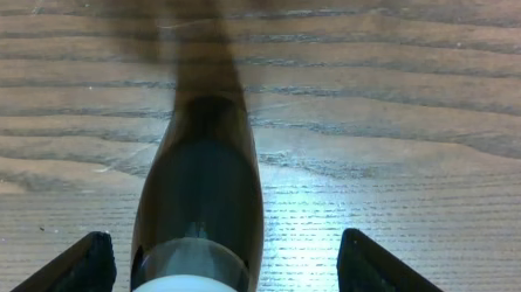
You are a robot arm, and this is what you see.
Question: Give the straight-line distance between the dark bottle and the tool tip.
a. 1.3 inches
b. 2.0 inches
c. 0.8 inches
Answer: c.

